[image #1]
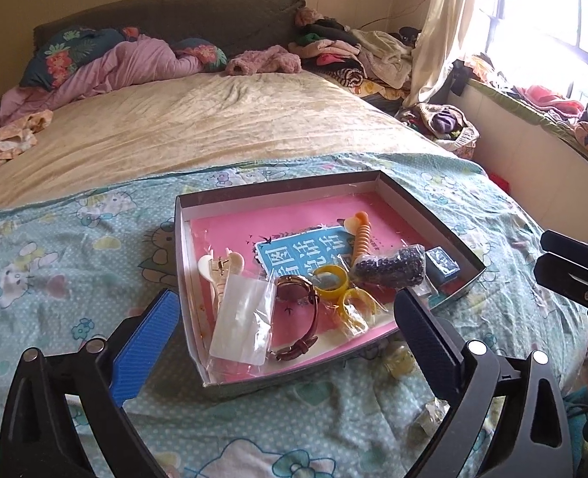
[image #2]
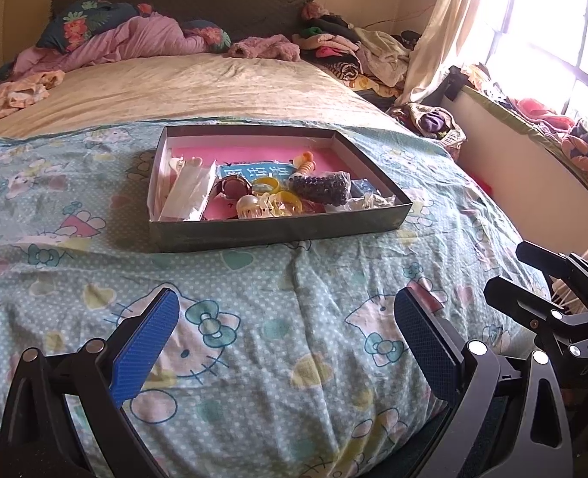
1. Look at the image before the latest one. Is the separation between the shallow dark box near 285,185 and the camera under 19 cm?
No
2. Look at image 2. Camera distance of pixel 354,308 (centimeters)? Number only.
23.9
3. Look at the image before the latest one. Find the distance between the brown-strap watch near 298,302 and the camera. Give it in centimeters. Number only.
24.0
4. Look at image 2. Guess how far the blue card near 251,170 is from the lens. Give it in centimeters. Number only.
35.1
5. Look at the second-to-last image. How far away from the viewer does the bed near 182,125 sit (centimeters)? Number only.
55.0
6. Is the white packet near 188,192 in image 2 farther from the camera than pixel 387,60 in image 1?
No
